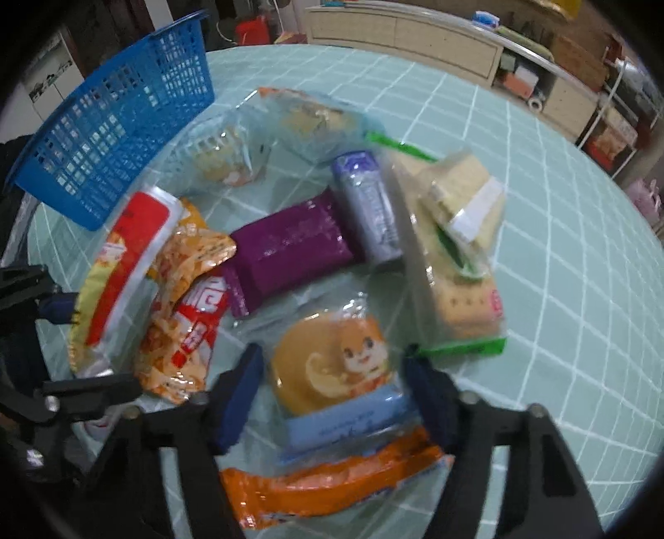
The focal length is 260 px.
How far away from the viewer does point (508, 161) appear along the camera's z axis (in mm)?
183

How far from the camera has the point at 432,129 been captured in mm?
197

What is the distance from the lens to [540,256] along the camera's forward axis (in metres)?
0.15

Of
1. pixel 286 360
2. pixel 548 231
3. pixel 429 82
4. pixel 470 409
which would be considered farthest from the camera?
pixel 429 82

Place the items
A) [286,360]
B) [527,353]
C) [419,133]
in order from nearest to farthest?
[286,360] → [527,353] → [419,133]

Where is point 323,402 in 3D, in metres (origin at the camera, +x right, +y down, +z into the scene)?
(-0.004, 0.045, 0.086)

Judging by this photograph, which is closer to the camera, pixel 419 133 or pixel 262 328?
pixel 262 328

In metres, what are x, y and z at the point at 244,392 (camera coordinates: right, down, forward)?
(-0.032, 0.040, 0.080)

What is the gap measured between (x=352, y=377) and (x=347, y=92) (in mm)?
277

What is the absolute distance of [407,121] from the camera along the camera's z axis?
20.1 cm

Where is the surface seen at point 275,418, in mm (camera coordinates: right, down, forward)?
(-30, 71, 115)

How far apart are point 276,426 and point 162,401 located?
7.4 centimetres

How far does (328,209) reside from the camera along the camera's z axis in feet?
0.44

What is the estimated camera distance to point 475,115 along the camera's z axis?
20.9 cm

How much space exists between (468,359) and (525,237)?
10.9 centimetres

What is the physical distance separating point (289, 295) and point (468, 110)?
0.916 feet

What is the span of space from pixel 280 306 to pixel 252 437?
7.4 cm

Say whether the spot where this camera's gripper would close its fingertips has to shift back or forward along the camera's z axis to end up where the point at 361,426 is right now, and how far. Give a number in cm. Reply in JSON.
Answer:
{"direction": "back", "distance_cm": 4.7}

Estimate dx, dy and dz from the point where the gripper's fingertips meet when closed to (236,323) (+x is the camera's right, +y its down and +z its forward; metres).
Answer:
(-0.054, -0.013, 0.001)

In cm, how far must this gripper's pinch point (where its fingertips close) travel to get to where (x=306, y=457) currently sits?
5.9

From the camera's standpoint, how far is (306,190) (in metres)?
0.17

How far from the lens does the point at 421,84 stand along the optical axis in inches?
9.15

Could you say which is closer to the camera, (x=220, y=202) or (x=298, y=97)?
(x=298, y=97)

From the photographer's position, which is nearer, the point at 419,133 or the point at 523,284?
the point at 523,284

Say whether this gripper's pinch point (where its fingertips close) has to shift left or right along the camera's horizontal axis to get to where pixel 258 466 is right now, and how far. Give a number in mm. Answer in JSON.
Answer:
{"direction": "left", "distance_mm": 42}

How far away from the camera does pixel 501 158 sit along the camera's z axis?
18.5cm

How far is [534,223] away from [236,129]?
234 mm
